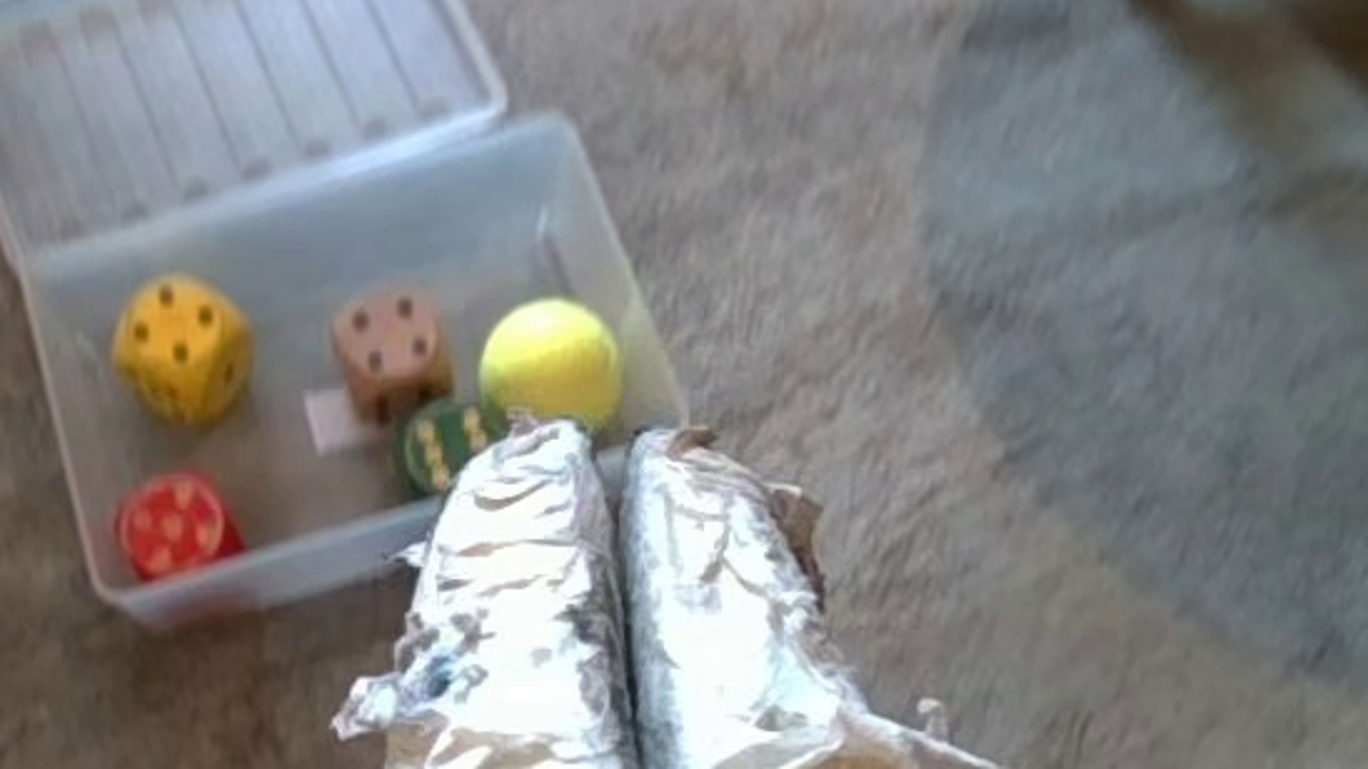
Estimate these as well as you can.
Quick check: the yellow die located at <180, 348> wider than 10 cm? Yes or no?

No

